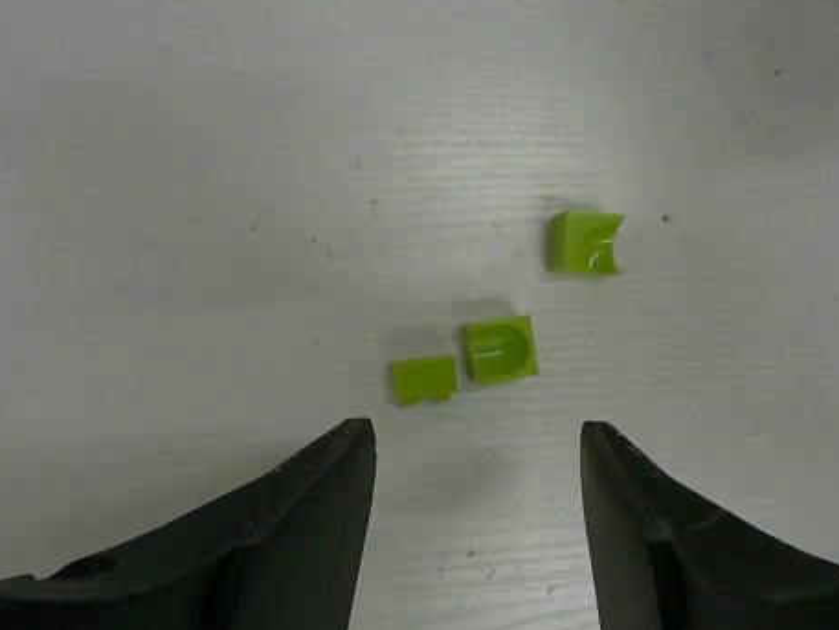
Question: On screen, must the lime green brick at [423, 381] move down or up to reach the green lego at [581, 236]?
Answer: up

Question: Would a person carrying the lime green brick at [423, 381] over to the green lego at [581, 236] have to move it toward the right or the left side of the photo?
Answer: right

